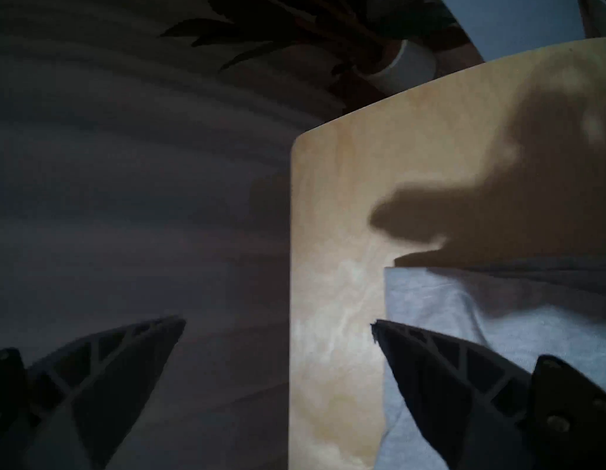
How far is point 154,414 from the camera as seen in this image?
0.65 metres

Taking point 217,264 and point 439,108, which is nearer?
point 439,108

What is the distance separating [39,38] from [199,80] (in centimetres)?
41.7

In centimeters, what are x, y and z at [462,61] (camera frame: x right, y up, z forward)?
(50.0, 53.4, 82.4)

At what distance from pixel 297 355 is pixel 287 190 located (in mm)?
719

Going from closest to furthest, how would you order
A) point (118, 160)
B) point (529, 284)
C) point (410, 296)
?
1. point (529, 284)
2. point (410, 296)
3. point (118, 160)

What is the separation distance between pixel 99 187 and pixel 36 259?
0.681ft

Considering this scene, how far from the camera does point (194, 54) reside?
0.74 meters

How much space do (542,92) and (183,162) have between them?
2.422 feet

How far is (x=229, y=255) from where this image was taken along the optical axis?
2.662 feet

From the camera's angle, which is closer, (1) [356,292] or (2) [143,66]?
(1) [356,292]

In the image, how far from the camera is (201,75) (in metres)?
0.76

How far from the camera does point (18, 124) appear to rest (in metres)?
0.47

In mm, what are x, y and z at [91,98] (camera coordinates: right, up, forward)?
(-483, 319, 569)

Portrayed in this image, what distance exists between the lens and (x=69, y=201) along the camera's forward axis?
0.54 meters

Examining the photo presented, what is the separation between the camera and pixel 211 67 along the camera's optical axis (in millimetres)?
779

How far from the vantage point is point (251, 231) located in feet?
2.84
